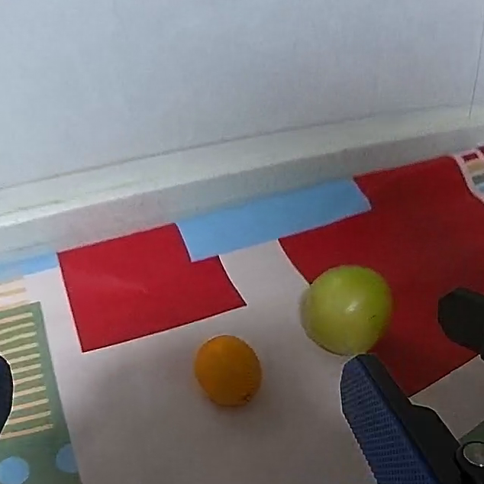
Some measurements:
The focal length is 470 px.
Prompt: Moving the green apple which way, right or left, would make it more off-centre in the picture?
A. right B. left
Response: A.

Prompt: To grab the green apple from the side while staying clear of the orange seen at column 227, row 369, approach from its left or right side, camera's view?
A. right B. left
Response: A.

